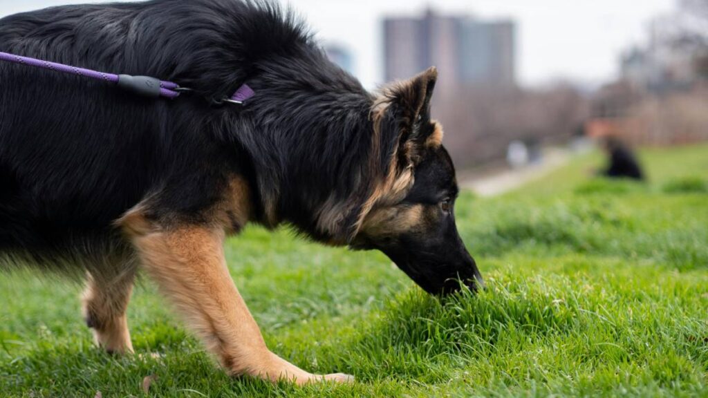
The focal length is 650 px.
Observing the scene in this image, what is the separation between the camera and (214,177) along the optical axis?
3.03 meters

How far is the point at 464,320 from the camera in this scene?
3299mm

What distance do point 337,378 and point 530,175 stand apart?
27.2 m

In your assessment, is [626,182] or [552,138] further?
[552,138]

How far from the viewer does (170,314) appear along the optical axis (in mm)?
3178

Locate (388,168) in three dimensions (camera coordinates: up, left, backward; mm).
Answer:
(154, -175, -3303)

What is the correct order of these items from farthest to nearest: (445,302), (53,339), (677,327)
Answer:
(53,339) > (445,302) > (677,327)

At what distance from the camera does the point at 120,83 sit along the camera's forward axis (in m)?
2.99

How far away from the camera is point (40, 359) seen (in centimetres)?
372

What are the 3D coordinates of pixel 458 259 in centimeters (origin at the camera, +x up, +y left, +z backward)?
(-33, -56, -350)

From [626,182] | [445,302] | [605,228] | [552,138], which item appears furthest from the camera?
[552,138]

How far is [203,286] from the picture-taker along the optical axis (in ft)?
10.0

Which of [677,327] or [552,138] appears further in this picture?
[552,138]

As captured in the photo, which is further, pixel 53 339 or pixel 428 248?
pixel 53 339

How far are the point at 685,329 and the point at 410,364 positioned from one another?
4.11ft

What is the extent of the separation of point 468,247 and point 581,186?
5698 millimetres

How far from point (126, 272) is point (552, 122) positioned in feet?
158

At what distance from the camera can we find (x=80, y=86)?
3041 millimetres

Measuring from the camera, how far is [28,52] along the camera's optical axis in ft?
9.96

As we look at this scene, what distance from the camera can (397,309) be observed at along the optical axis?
11.7ft

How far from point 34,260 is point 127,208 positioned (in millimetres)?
608

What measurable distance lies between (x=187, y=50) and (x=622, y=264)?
11.9 ft

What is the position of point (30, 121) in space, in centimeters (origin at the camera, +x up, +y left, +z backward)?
(35, 149, -297)
